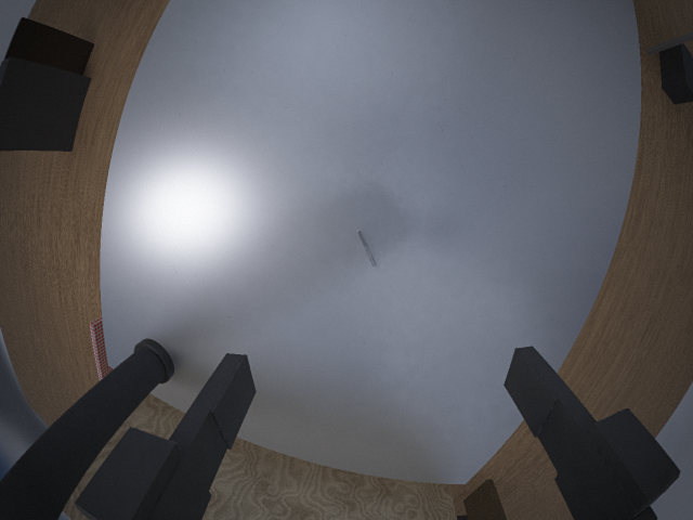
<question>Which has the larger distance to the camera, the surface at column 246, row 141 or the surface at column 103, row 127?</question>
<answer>surface at column 103, row 127</answer>
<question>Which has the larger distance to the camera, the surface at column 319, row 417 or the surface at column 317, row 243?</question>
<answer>surface at column 319, row 417</answer>
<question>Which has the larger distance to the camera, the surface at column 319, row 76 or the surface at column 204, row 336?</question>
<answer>surface at column 204, row 336</answer>
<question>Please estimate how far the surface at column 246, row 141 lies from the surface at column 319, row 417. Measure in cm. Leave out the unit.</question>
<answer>43.7</answer>
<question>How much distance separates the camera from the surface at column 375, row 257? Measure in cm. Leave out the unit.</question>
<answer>35.1</answer>
